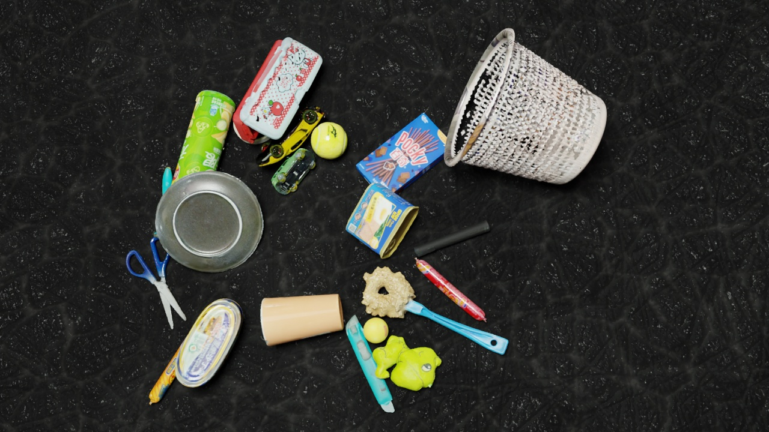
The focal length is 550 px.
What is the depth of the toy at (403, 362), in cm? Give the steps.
Opposite edges: (372, 351), (435, 375)
Real size ≈ 10.6 cm
Size in the image = √((435 − 372)² + (375 − 351)²) = 67 px
Distance = focal length × real size ÷ size in the image = 550 × 10.6 ÷ 67 = 87.0 cm
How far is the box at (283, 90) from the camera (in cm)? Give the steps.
Opposite edges: (304, 45), (247, 143)
Real size ≈ 20.4 cm
Size in the image = √((304 − 247)² + (143 − 45)²) = 113 px
Distance = focal length × real size ÷ size in the image = 550 × 20.4 ÷ 113 = 99.3 cm
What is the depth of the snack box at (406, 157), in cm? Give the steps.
Opposite edges: (369, 183), (439, 129)
Real size ≈ 15.6 cm
Size in the image = √((439 − 369)² + (183 − 129)²) = 88 px
Distance = focal length × real size ÷ size in the image = 550 × 15.6 ÷ 88 = 97.5 cm
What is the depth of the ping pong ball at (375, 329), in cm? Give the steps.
Opposite edges: (375, 317), (375, 343)
Real size ≈ 4.3 cm
Size in the image = 343 − 317 = 26 px
Distance = focal length × real size ÷ size in the image = 550 × 4.3 ÷ 26 = 91.0 cm
